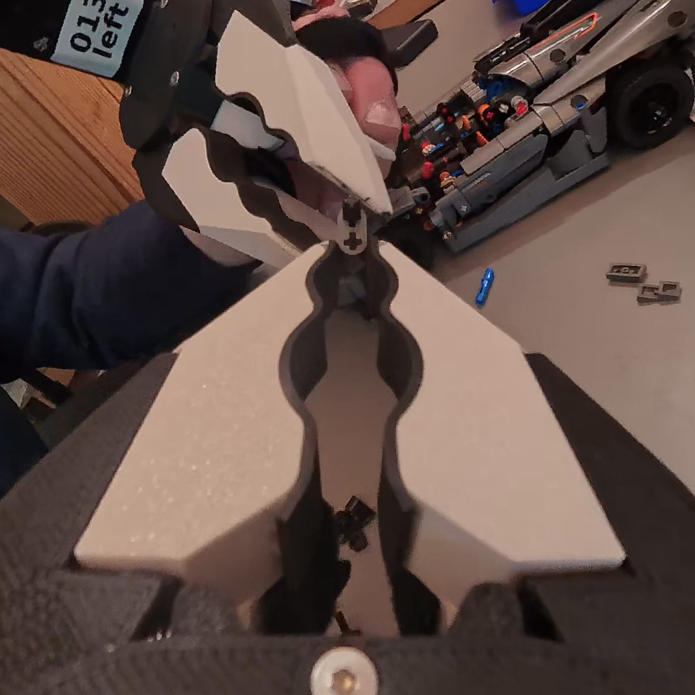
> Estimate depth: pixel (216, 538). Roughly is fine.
Roughly 7 centimeters.
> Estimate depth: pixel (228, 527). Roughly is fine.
Roughly 7 centimeters.
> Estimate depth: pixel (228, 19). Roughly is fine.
Roughly 19 centimeters.
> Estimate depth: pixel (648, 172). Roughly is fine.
Roughly 29 centimeters.
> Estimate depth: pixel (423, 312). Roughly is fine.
Roughly 10 centimeters.
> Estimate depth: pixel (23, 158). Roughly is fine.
Roughly 73 centimeters.
